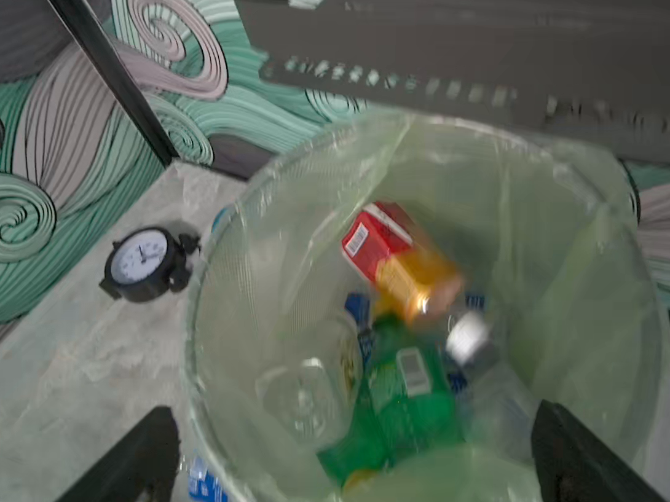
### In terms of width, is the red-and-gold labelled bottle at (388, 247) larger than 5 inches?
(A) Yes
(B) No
(B)

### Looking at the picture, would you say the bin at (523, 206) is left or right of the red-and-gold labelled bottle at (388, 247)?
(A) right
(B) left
(A)

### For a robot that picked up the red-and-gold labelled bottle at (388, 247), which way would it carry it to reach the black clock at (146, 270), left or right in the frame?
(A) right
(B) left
(B)

